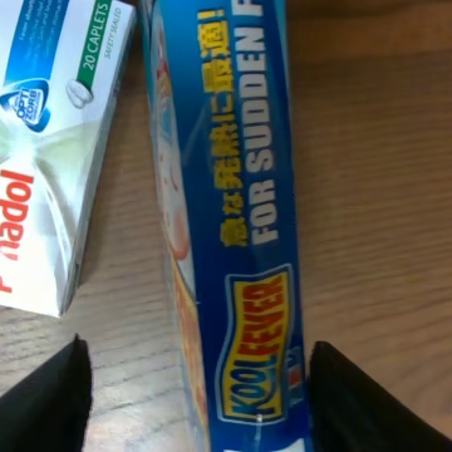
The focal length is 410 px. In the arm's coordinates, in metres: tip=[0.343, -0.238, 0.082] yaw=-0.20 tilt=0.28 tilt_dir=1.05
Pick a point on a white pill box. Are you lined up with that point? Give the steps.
White pill box: pixel (50, 45)
Where the gripper would land: (198, 373)
Gap right in the image ≈ -0.045 m
Gap up in the image ≈ 0.088 m
Image right, in the arm's axes = (cos(yaw), sin(yaw)) = (cos(-0.20), sin(-0.20)) = (0.980, -0.199)
Image up, in the arm's axes = (-sin(yaw), cos(yaw)) = (0.199, 0.980)
Move = gap right × image right + gap up × image up = -0.045 × (0.980, -0.199) + 0.088 × (0.199, 0.980) = (-0.027, 0.095) m
Target = tip + move = (0.343, -0.238) + (-0.027, 0.095) = (0.316, -0.143) m
Length of the move = √((-0.027)² + 0.095²) = 0.099 m
Lined up (within 0.02 m)? 0.099 ≥ 0.02, so no
